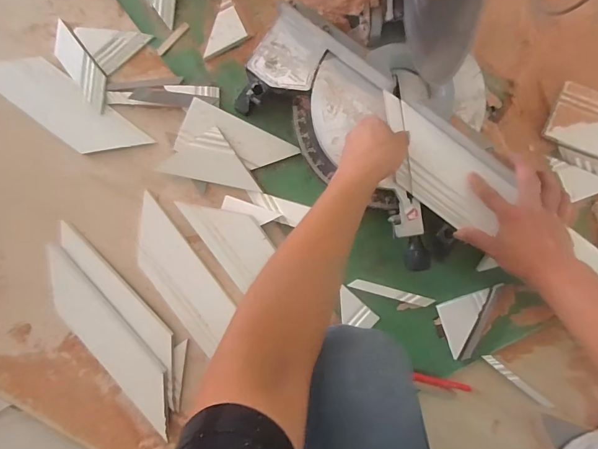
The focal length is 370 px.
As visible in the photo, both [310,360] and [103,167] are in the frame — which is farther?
[103,167]

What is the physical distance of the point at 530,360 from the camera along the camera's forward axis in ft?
2.155

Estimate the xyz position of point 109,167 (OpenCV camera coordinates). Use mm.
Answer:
(-338, -101, 659)

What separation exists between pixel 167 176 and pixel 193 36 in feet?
0.826

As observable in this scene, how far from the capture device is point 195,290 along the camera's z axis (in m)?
0.674

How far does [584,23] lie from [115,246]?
89.7cm

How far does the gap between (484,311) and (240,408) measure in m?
0.533

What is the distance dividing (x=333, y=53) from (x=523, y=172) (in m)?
0.320

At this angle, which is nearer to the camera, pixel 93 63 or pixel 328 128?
pixel 328 128

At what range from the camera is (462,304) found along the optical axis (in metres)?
0.651

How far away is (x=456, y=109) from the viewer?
570 mm

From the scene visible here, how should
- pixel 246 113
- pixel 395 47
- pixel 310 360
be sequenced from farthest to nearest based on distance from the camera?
pixel 246 113 → pixel 395 47 → pixel 310 360

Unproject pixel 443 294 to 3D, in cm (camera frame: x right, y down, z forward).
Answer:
(25.0, 12.1, 65.8)

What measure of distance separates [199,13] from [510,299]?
730 millimetres

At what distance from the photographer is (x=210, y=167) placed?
64.8 cm

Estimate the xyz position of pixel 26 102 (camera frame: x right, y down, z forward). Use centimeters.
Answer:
(-48.0, -21.5, 64.9)

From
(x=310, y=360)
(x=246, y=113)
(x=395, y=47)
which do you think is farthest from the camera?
(x=246, y=113)

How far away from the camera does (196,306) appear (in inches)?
26.47

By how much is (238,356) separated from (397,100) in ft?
1.436

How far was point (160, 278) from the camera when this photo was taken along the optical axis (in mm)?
678

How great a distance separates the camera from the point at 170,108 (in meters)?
0.666

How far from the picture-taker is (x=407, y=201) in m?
0.580
